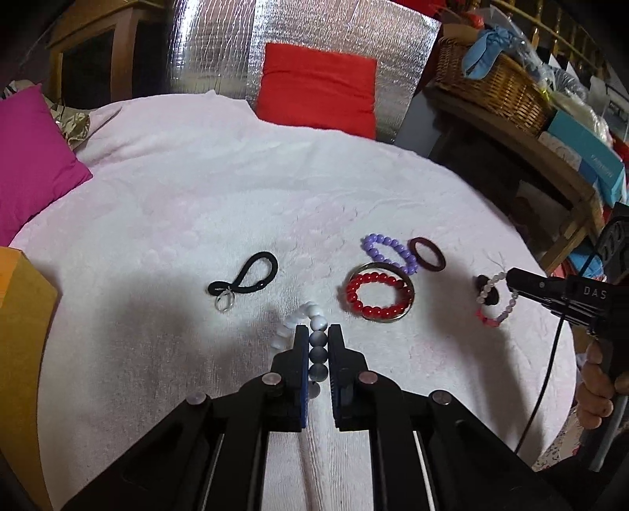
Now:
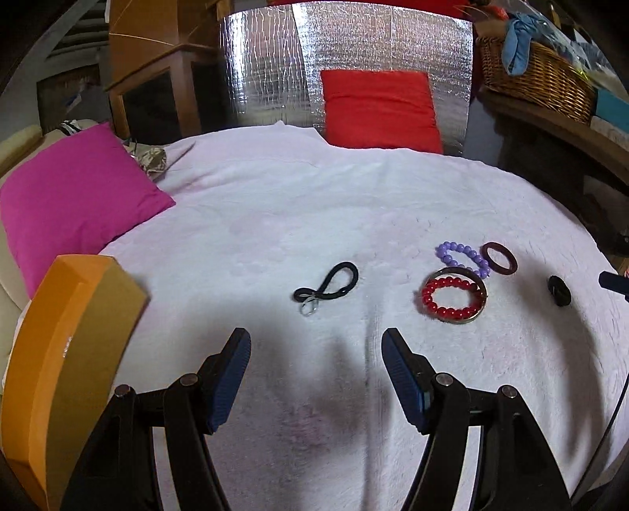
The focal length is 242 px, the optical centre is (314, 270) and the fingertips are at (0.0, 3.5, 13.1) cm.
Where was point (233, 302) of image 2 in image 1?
[142, 296]
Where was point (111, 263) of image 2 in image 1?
[20, 258]
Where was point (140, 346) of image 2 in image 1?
[54, 354]
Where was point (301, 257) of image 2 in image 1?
[216, 243]
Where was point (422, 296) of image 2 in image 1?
[346, 293]
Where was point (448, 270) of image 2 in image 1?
[374, 265]
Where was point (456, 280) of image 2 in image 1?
[382, 276]
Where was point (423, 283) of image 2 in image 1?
[347, 278]
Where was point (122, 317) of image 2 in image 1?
[35, 324]
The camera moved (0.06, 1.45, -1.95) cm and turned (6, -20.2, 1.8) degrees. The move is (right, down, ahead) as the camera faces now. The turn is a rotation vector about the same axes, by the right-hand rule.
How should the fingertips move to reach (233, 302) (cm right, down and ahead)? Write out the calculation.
Same point in image 1: (142, 296)
Lens distortion: too large to triangulate
Depth ≈ 21.7 cm
Right of the camera ≈ -7.6 cm
Down from the camera ≈ 3.0 cm
From the fingertips = (right, down, depth) − fingertips = (-7.6, 3.0, 21.7) − (0.0, 3.5, 13.1) = (-7.6, -0.5, 8.6) cm
Between the fingers? no
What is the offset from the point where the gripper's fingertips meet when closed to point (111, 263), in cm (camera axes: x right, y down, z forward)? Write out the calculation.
Same point in image 1: (20, 258)
Lens distortion: too large to triangulate
Depth ≈ 15.9 cm
Right of the camera ≈ -18.0 cm
Down from the camera ≈ -0.6 cm
From the fingertips = (right, down, depth) − fingertips = (-18.0, -0.6, 15.9) − (0.0, 3.5, 13.1) = (-18.0, -4.1, 2.8) cm
Between the fingers? no
